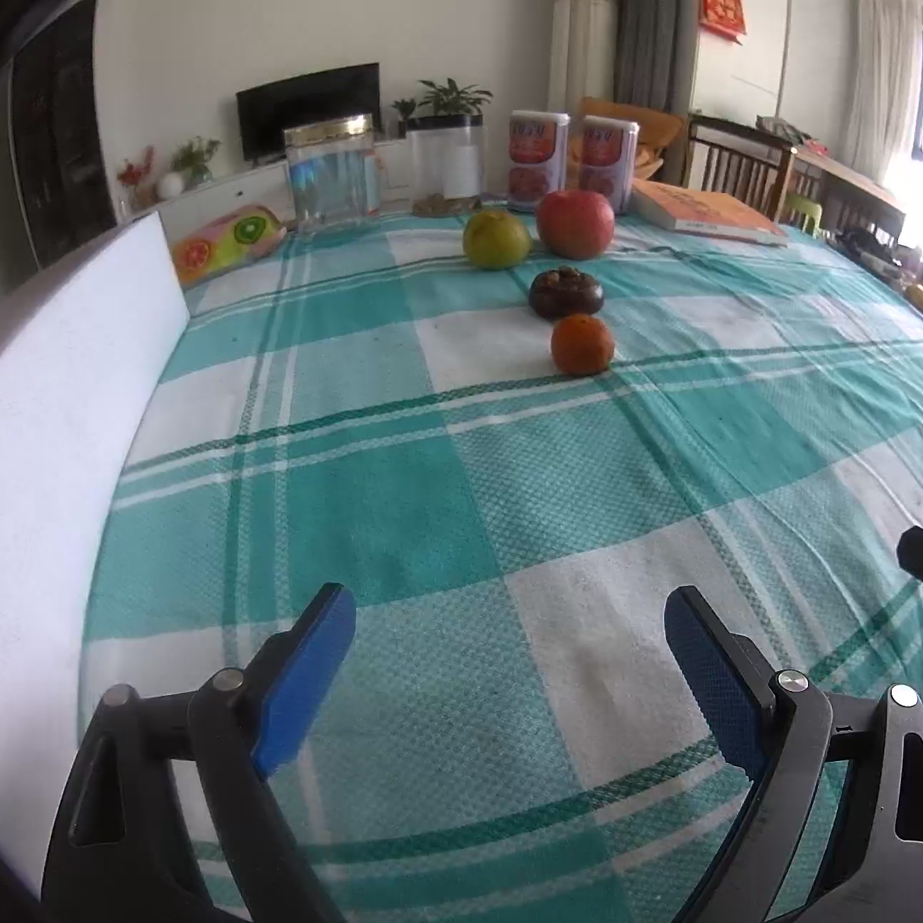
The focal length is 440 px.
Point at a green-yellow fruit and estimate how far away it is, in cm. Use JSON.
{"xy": [495, 241], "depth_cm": 28.2}
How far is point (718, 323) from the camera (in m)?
0.270
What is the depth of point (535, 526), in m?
0.157
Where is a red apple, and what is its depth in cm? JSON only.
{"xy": [574, 219], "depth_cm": 29.8}
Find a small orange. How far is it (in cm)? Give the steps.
Position in the image: (581, 341)
Edge pixels: (551, 344), (614, 344)
Apparent span = 614 − 551 = 63 px
Physical span ≈ 3.2 cm
Depth = focal length × physical span / apparent span = 440 × 3.2 / 63 = 22.3 cm
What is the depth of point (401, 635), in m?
0.128
